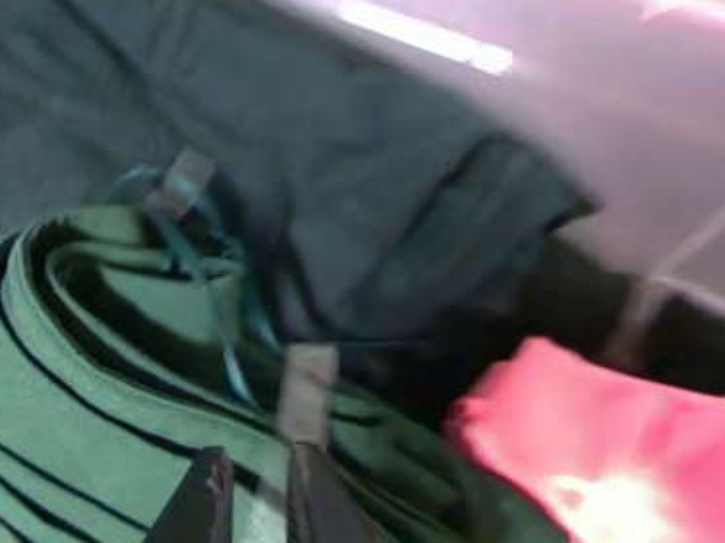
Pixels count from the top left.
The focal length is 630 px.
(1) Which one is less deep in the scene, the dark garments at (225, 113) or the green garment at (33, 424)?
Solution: green garment
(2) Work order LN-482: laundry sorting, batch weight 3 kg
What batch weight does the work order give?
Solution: The work order gives a batch weight of 3 kg.
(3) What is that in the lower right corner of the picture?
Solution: It is a piece of bright pink fabric.
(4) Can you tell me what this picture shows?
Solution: It is a blurry close-up of several pieces of fabric in different colours lying together beside a pale, shiny surface, with gripper parts at the bottom edge.
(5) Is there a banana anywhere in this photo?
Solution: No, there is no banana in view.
